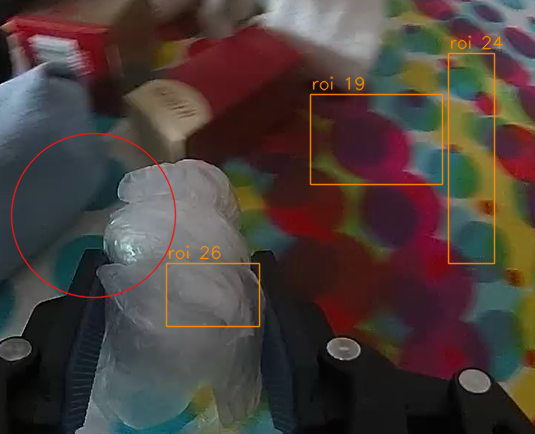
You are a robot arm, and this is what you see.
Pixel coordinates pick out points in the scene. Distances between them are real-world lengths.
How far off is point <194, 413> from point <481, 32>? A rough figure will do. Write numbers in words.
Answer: twenty-three centimetres
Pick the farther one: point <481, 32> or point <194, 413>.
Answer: point <481, 32>
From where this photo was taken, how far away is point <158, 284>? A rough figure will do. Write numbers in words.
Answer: ten centimetres
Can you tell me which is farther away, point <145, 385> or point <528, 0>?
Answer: point <528, 0>
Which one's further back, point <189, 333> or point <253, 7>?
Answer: point <253, 7>
